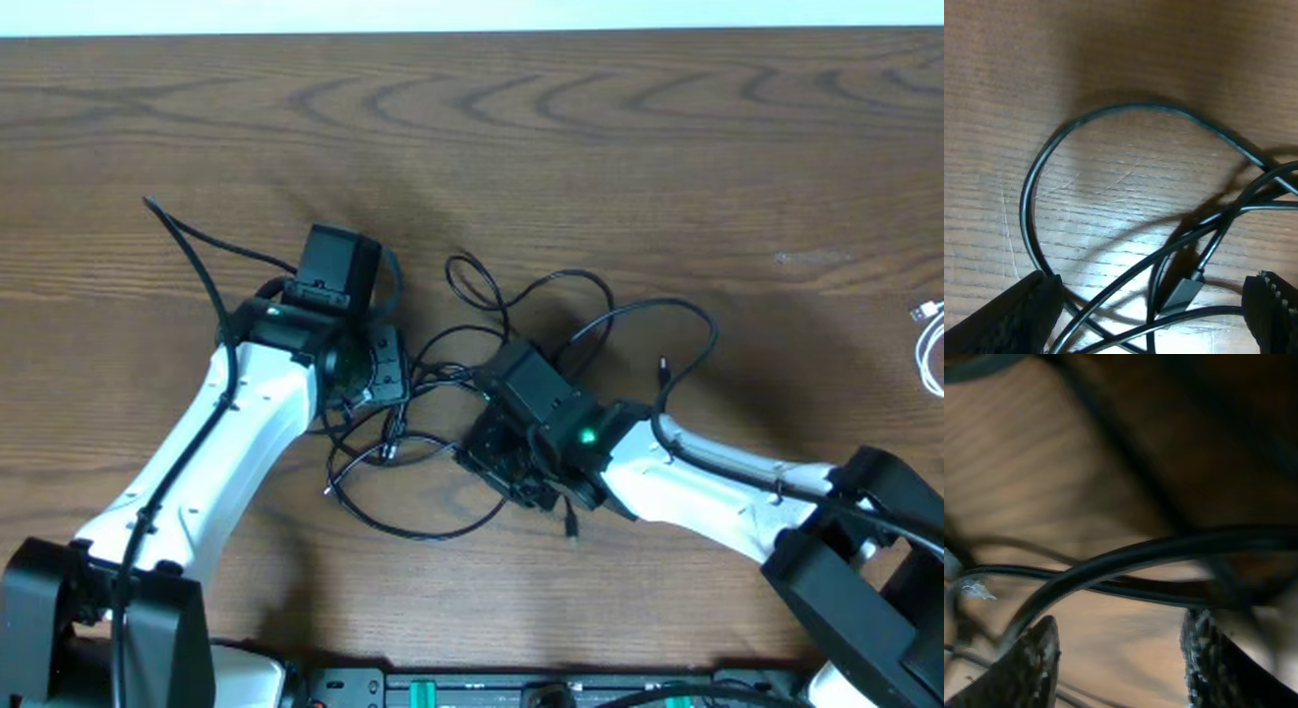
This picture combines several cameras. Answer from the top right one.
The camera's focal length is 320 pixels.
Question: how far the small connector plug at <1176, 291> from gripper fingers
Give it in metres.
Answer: 0.073

